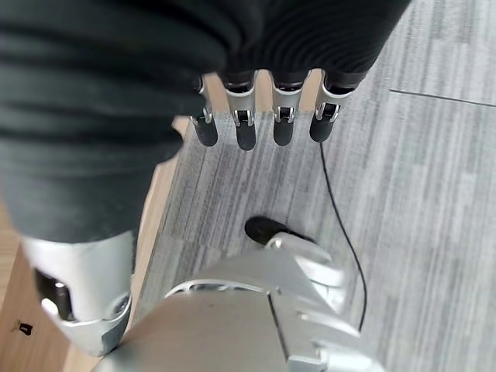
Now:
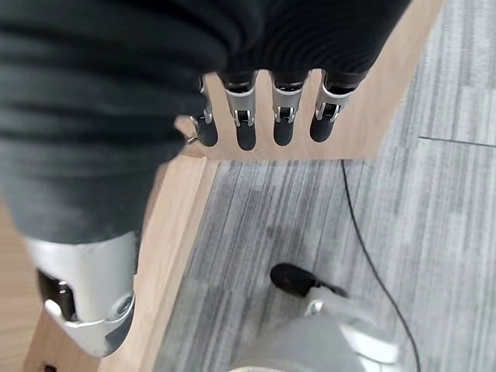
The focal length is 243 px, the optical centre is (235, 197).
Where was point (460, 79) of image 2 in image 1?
[432, 31]
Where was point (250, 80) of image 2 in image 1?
on the gripper
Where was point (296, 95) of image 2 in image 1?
on the gripper
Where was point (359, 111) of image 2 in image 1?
hidden
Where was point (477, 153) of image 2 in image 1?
[442, 107]
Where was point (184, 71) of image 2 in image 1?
on the gripper
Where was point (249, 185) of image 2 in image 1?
[223, 139]
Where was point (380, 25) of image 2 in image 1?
on the gripper
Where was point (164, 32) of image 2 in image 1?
on the gripper
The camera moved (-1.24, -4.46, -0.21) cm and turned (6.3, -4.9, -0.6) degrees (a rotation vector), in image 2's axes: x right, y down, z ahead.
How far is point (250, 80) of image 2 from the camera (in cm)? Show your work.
Same point in image 1: it moves with the camera, so can't triangulate
Depth by eye: about 12.1 cm
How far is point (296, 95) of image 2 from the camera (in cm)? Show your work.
Same point in image 1: it moves with the camera, so can't triangulate
Depth by eye: about 13.3 cm
